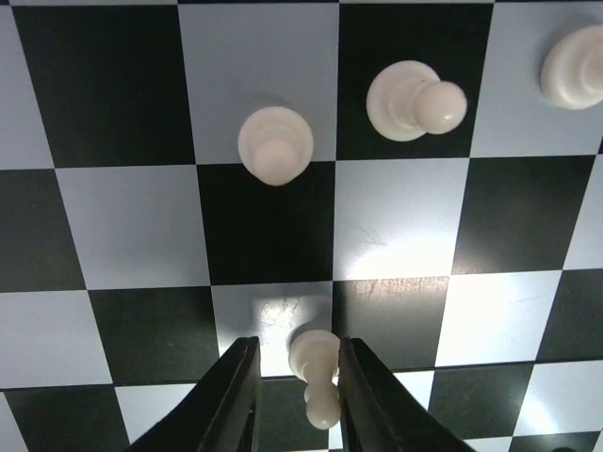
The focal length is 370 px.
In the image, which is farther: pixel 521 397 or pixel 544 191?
pixel 521 397

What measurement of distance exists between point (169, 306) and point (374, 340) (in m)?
0.057

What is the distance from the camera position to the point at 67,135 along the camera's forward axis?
0.079m

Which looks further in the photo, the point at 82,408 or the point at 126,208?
the point at 82,408

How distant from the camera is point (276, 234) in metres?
0.090

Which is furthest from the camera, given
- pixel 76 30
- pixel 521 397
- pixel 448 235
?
pixel 521 397

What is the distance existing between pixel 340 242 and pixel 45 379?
92 mm

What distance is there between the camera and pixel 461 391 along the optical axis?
0.375ft

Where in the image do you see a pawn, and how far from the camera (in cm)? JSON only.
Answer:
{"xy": [314, 363], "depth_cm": 9.5}

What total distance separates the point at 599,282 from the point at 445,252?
0.155 feet

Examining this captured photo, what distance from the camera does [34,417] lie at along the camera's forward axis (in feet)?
0.359

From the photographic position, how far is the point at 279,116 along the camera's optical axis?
7.7 centimetres

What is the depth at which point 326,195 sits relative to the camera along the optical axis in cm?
8.7

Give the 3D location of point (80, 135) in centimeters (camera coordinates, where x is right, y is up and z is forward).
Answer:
(-4.7, 2.0, 7.9)

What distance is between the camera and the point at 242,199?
8.6cm

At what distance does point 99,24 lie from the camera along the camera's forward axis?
72mm

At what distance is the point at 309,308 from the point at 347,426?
0.097 ft

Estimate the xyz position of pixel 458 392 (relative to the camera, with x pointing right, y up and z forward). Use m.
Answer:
(0.050, -0.051, 0.114)
